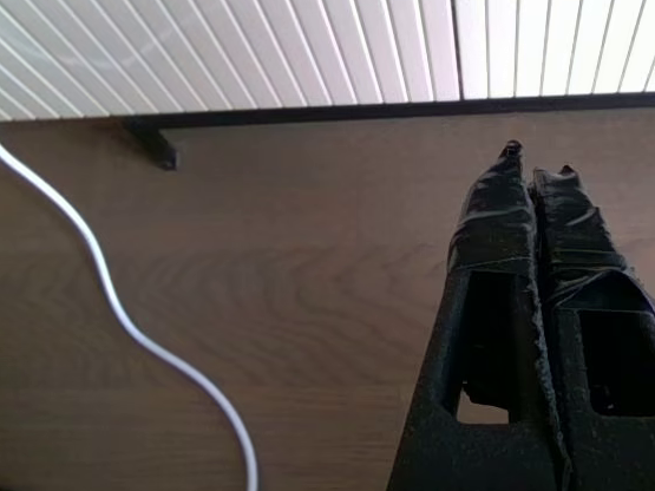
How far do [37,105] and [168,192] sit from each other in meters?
0.159

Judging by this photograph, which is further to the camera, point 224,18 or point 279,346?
point 279,346

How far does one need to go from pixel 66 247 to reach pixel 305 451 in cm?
31.2

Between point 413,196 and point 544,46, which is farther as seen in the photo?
point 413,196

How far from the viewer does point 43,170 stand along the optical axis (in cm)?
83.7

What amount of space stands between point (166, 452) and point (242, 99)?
1.039ft

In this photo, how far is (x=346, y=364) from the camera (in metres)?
0.709

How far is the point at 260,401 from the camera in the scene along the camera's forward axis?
0.713 metres

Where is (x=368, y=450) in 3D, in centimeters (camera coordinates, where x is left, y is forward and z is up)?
(-3.8, 67.9, -17.8)

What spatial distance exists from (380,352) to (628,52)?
338 millimetres

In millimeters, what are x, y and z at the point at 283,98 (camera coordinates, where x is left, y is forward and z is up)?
(34, 646, 121)

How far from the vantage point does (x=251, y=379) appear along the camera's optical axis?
0.721m

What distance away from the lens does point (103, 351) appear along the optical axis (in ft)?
2.487

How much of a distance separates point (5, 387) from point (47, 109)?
0.876ft

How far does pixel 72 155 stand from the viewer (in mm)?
838

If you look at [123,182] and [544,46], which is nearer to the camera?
[544,46]

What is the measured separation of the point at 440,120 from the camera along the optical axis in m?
0.774

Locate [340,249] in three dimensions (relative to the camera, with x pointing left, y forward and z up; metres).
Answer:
(-0.015, 0.749, -0.004)

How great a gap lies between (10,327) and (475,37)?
0.522 m

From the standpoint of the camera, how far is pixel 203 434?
0.713m

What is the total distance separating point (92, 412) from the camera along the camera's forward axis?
743mm
